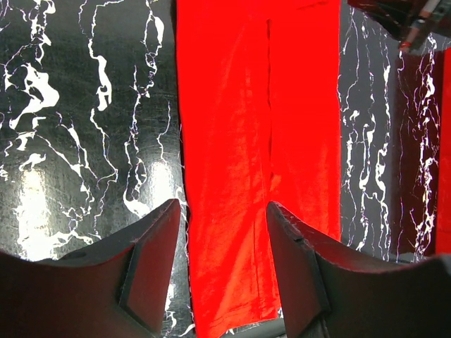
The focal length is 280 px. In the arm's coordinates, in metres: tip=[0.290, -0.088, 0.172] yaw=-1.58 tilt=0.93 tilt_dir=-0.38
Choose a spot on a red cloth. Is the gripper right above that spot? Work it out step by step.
Red cloth: at (257, 60)
Spot straight below the gripper: (157, 185)
Error right in the picture ~ 0.115 m
Error up in the picture ~ 0.150 m
Picture right, in the arm's axes = (cos(yaw), sin(yaw)) = (cos(-1.58), sin(-1.58)) = (-0.009, -1.000)
Picture up, in the arm's axes = (-sin(yaw), cos(yaw)) = (1.000, -0.009)
Move = error right * picture right + error up * picture up = 0.115 * (-0.009, -1.000) + 0.150 * (1.000, -0.009) = (0.149, -0.116) m
Goal = tip + move = (0.290, -0.088) + (0.149, -0.116) = (0.439, -0.204) m
Distance to move = sqrt(0.149**2 + (-0.116)**2) = 0.189 m
Lined up (within 0.02 m)? 0.189 >= 0.02, so no
